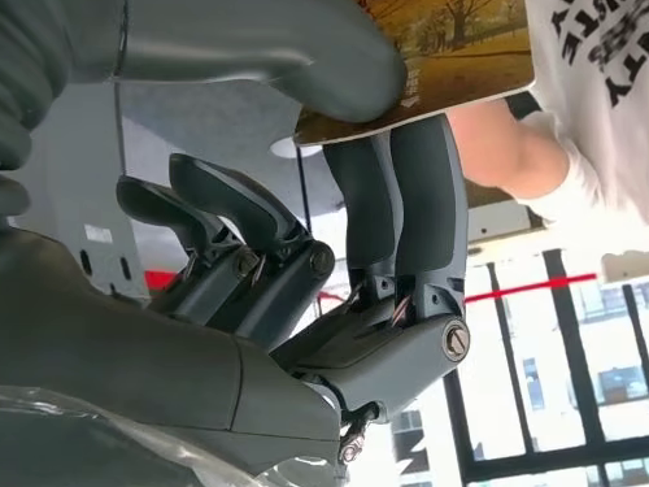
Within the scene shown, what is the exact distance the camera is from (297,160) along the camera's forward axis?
128.00 inches

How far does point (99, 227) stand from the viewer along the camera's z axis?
1.116m

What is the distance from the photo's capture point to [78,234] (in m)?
1.065

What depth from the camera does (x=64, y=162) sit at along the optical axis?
1.099 m

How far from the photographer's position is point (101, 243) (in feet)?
3.637

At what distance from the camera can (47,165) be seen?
1064 mm

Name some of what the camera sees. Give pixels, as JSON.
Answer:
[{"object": "hotel key card", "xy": [453, 31]}]

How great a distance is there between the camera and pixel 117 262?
112.7 centimetres
